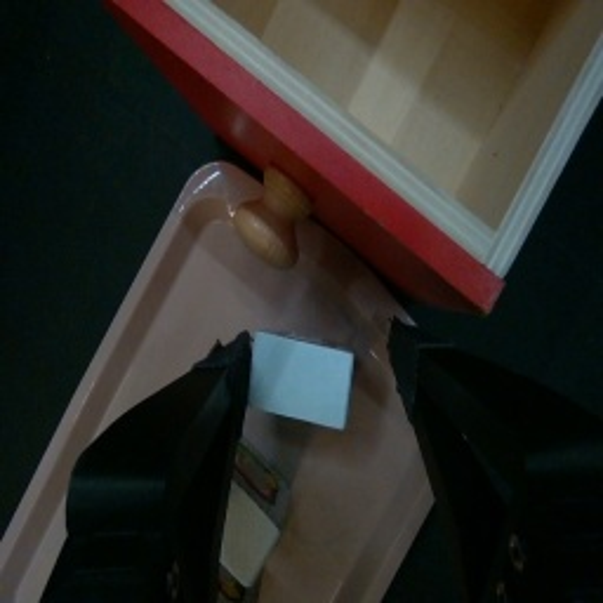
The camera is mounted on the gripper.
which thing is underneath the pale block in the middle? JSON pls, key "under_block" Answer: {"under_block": "pink tray"}
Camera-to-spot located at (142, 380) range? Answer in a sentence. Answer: The spot located at (142, 380) has a depth from the camera of 186 millimetres.
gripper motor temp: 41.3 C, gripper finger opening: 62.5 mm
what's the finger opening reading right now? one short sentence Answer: The gripper finger opening reads 62.5 mm.
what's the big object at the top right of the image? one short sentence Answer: It's an open wooden drawer with a red front.
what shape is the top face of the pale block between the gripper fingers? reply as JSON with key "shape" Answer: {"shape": "rectangle"}
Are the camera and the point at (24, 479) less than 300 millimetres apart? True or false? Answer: True.
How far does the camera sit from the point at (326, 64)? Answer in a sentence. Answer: Looking through the camera, the point at (326, 64) is about 169 millimetres away.
